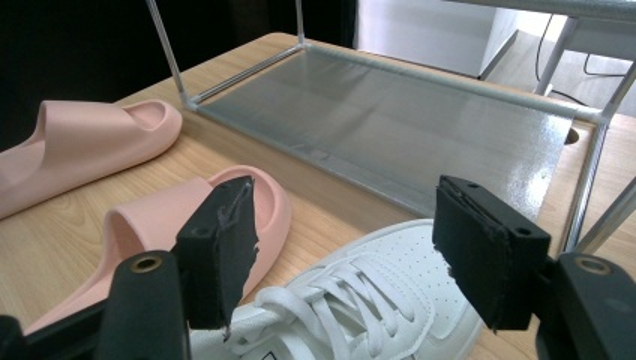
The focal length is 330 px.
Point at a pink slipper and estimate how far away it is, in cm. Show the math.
Pixel: (93, 138)
Edge pixels: (65, 103), (95, 178)
Size in the image = sqrt((95 - 65)**2 + (178 - 103)**2) = 81 px
Physical size ~ 8.3 cm
Depth = focal length * physical size / size in the image = 330 * 8.3 / 81 = 33.8 cm
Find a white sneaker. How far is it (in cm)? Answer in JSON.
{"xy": [374, 303], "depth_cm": 16.6}
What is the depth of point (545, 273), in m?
0.070
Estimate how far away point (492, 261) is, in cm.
7.4
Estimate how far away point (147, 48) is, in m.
1.024
